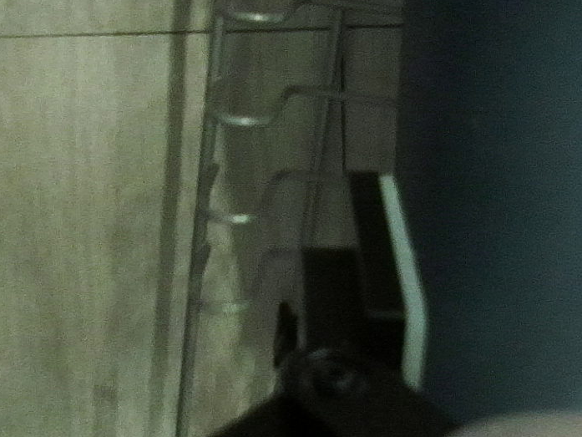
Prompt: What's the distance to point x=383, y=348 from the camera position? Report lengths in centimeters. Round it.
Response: Roughly 11 centimeters from the viewpoint.

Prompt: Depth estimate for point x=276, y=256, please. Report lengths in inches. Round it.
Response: Estimated at 12 inches.

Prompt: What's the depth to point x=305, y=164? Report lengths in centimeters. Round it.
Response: The depth is 30 centimeters.

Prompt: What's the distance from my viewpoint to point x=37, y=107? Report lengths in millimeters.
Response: About 302 millimeters.

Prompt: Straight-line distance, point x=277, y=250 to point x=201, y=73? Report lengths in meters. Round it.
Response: About 0.06 meters.

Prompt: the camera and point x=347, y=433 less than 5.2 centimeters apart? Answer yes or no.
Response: no

